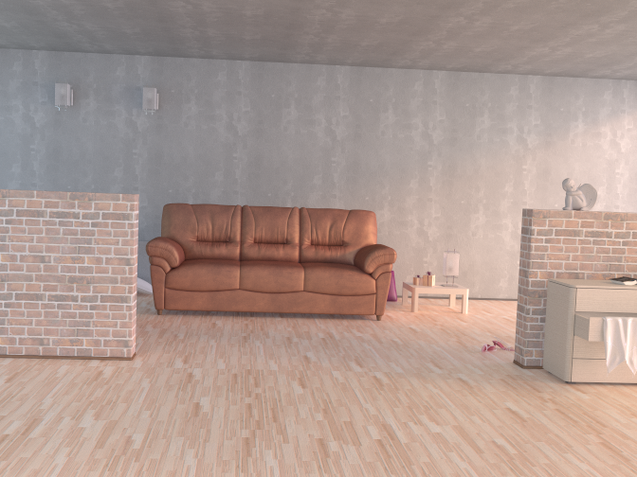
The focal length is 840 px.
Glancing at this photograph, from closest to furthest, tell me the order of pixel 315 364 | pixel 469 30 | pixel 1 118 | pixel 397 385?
1. pixel 397 385
2. pixel 315 364
3. pixel 469 30
4. pixel 1 118

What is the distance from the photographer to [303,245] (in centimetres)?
796

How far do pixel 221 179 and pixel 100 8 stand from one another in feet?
9.12

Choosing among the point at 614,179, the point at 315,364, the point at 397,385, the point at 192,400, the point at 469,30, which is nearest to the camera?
the point at 192,400

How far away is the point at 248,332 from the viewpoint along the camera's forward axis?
654 centimetres

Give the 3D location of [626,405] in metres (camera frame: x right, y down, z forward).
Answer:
(1.70, 0.93, 4.66)

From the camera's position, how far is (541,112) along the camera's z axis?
9210mm

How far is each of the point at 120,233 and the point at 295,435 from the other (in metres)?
2.07

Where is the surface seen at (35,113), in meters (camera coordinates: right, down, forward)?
(-2.94, -1.30, 8.72)

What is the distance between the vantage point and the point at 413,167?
9121mm

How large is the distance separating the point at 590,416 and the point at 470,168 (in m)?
5.09

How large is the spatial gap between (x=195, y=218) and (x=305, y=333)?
1945 millimetres

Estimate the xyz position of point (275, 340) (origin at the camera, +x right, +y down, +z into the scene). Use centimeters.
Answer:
(-32, 76, 626)

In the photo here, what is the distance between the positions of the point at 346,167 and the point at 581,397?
471 centimetres

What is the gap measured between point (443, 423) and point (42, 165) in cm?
604

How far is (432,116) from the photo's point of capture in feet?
29.9

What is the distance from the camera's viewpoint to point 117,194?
526 cm

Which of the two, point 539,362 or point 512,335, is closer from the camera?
point 539,362

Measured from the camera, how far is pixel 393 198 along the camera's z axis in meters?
9.12

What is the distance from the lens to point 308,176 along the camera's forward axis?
29.6 feet

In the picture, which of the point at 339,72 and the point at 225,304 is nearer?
the point at 225,304

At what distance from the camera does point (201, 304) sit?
7255mm
